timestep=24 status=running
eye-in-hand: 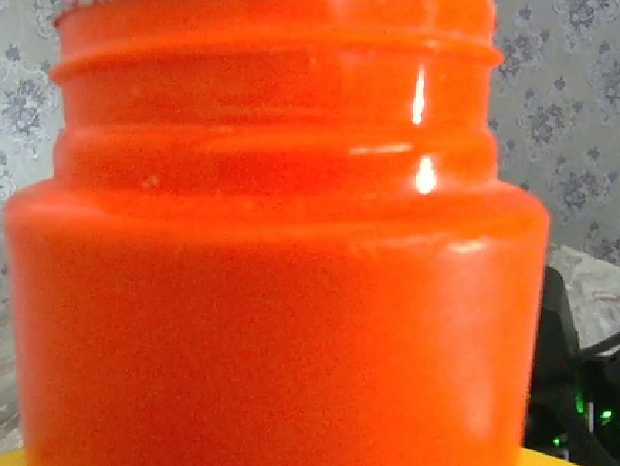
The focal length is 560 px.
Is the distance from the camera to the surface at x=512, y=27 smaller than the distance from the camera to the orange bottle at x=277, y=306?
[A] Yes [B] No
B

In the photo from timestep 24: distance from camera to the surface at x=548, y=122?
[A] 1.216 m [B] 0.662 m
B

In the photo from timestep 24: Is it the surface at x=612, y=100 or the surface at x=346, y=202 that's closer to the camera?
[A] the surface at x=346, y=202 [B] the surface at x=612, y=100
A

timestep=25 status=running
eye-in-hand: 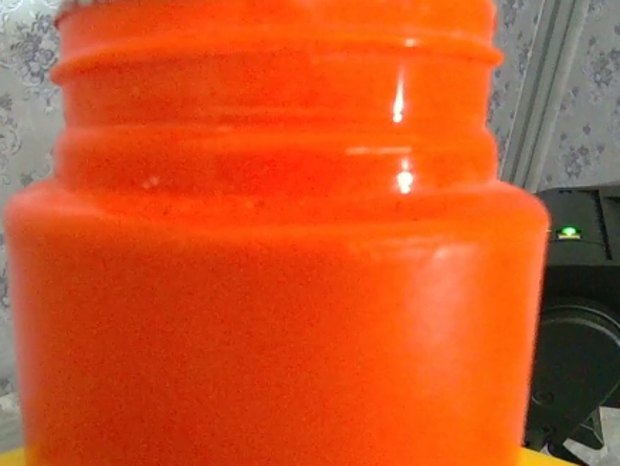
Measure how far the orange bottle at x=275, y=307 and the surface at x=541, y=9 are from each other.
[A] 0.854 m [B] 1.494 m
A

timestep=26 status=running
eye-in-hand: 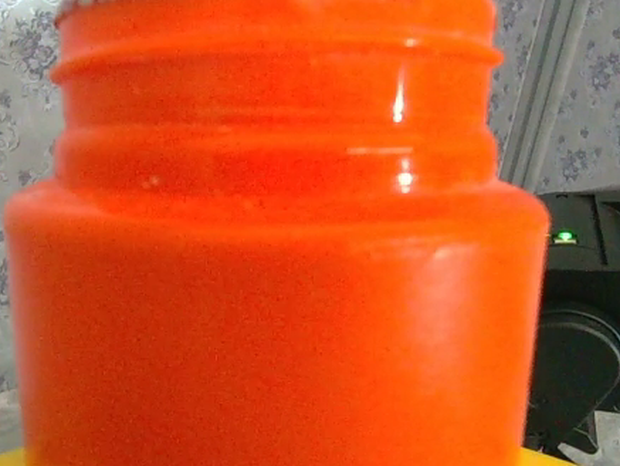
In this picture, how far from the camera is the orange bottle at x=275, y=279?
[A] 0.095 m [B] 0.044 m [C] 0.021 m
B

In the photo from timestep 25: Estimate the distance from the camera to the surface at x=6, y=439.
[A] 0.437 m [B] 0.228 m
A

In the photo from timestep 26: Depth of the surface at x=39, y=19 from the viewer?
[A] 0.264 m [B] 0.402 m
B

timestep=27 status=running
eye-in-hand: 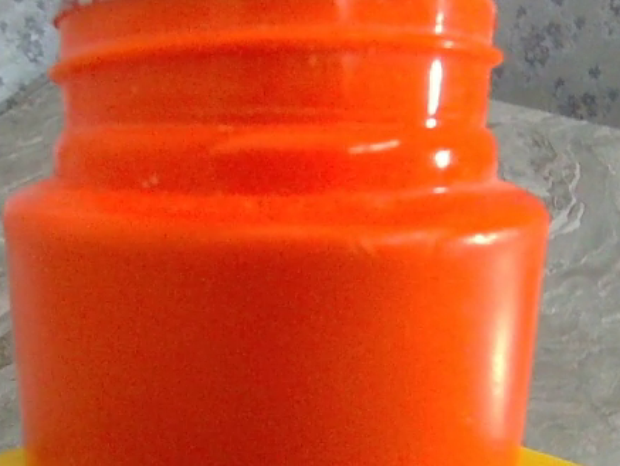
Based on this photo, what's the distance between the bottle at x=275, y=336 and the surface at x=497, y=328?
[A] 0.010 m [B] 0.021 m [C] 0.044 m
B

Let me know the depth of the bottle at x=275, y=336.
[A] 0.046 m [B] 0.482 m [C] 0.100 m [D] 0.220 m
A

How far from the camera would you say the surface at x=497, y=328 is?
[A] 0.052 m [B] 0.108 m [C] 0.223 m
A

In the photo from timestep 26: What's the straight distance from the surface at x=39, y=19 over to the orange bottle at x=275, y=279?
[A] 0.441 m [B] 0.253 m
A

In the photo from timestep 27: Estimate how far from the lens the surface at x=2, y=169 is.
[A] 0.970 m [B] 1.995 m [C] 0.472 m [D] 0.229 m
C

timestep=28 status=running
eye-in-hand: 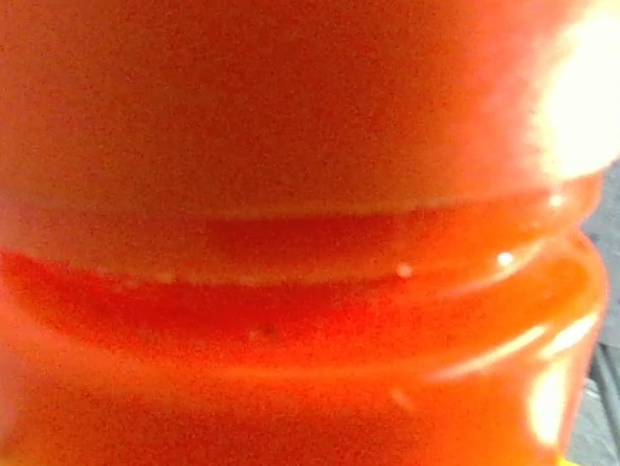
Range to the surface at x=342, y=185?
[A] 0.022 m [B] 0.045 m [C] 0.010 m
B

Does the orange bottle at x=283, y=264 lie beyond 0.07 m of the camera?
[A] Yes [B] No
B

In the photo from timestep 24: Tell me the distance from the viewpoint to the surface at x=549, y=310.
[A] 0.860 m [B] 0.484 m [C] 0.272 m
C

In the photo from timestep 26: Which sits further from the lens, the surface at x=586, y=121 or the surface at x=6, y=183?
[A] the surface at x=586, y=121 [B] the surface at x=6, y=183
A

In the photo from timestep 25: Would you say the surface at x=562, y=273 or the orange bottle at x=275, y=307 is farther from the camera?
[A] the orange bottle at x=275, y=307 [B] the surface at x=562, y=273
B

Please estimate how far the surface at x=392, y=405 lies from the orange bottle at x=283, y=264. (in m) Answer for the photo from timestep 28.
0.015 m

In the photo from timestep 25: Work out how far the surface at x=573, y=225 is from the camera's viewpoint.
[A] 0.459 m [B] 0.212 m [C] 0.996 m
B

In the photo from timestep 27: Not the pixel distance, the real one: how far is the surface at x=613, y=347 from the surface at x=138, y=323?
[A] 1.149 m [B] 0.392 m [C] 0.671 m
B

